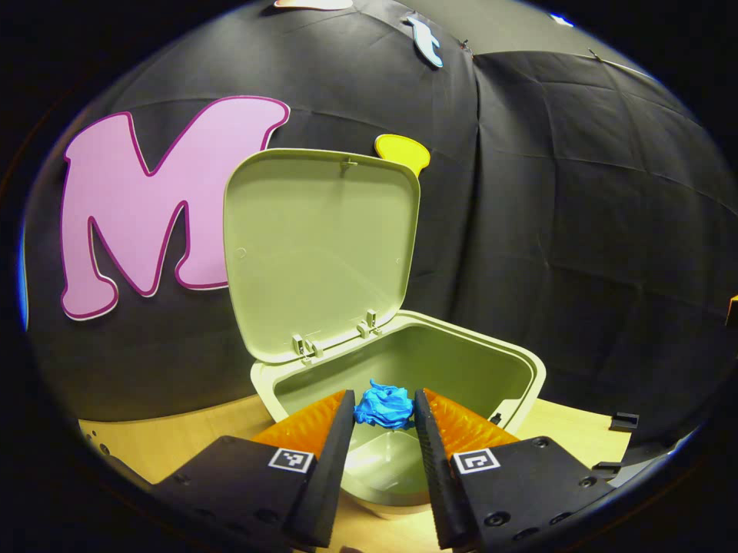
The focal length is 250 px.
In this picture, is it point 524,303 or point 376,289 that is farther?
point 524,303

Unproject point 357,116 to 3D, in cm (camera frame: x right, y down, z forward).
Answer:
(-2.6, -33.2, 36.0)

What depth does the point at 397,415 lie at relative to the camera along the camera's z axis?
0.11 meters

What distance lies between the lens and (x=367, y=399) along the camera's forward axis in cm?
12.3

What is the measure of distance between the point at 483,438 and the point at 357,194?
0.23 meters

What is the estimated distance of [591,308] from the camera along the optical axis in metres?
0.50

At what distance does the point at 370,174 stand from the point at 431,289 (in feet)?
1.61

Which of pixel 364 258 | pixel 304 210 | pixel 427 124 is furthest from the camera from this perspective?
pixel 427 124

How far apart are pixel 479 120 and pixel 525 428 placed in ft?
3.50

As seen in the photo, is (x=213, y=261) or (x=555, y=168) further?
(x=555, y=168)

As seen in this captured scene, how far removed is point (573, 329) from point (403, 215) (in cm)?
69.0

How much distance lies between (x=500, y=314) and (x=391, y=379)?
0.57m

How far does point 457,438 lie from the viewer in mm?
73

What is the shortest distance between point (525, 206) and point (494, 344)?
668mm

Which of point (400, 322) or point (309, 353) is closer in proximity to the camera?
point (309, 353)

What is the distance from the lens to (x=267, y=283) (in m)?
0.18

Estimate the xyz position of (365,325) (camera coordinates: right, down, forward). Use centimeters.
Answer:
(-0.4, 6.1, 26.6)

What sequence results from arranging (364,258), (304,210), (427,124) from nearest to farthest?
(304,210), (364,258), (427,124)

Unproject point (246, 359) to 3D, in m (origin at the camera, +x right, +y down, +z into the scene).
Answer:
(-0.202, 0.150, 0.344)

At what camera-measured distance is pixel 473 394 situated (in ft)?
0.74

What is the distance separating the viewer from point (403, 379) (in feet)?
1.01

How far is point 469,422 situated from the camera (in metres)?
0.09

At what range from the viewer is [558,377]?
0.56 metres
